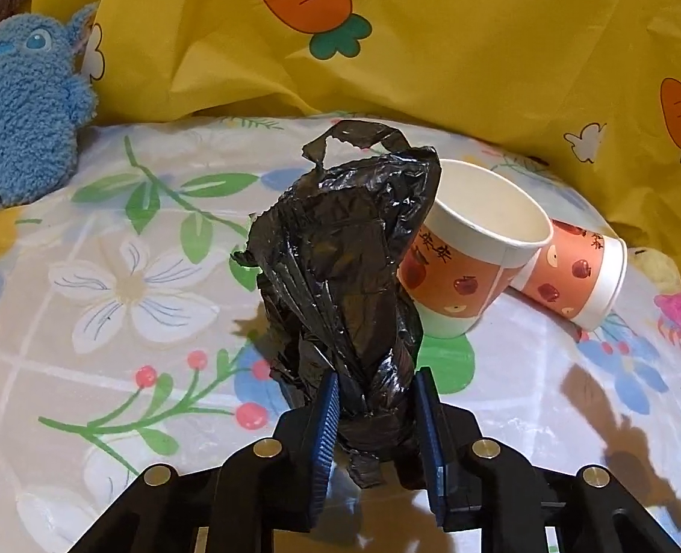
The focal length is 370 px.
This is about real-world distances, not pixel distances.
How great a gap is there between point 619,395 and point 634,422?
0.023 m

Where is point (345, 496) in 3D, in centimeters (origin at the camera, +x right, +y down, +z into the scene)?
(0.0, 8.6, 12.6)

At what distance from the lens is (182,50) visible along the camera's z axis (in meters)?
0.241

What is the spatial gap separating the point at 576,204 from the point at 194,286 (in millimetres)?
384

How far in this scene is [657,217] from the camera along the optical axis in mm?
455

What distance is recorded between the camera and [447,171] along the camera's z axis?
17.8 centimetres

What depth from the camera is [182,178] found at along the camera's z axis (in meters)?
0.252

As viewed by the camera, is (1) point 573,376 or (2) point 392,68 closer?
(1) point 573,376

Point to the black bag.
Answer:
(343, 281)

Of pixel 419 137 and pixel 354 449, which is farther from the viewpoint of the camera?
pixel 419 137

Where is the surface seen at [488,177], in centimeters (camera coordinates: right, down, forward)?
(8.0, -5.5, 18.5)

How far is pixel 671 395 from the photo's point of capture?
7.46 inches

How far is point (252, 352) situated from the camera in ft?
0.552

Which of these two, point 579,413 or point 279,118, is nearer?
point 579,413

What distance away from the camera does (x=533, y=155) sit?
38.1 centimetres

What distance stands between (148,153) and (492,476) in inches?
12.34

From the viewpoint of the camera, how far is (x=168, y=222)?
0.717 feet

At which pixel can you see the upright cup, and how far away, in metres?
(472, 263), 0.154 metres

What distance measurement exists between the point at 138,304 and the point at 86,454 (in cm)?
8.4
